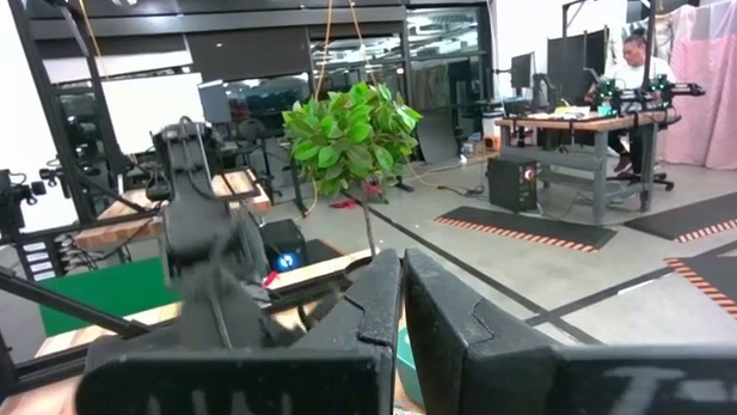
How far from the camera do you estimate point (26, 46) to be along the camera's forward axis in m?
1.756

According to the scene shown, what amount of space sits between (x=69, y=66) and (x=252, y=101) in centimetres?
163.0

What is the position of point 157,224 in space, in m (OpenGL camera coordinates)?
(-0.820, -0.064, -1.515)

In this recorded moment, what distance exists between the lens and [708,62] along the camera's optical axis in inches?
147.49

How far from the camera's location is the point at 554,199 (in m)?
3.585

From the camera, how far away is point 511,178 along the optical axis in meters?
3.328

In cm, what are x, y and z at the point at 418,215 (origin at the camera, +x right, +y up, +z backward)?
(45.7, -7.4, -357.5)

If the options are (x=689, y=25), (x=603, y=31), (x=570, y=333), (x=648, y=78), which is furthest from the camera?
(x=689, y=25)

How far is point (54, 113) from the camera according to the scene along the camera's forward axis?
1.851 m

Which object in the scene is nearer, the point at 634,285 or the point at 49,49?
the point at 634,285

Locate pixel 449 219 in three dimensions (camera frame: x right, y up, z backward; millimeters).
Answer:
(702, -102, -3386)

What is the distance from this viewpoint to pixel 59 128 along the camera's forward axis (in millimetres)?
1870

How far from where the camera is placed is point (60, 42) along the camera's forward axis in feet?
11.500

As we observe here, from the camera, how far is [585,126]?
8.888 ft

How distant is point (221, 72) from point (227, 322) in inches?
170.91

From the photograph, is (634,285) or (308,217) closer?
(634,285)

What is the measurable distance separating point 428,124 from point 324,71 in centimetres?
159.7

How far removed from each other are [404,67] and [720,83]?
10.598 feet

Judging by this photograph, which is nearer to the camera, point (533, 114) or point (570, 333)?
point (570, 333)

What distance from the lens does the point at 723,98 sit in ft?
12.141

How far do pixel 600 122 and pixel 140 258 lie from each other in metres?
2.864

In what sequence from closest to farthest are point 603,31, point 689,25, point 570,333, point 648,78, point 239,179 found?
point 570,333 → point 239,179 → point 648,78 → point 603,31 → point 689,25

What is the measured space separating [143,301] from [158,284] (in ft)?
0.251
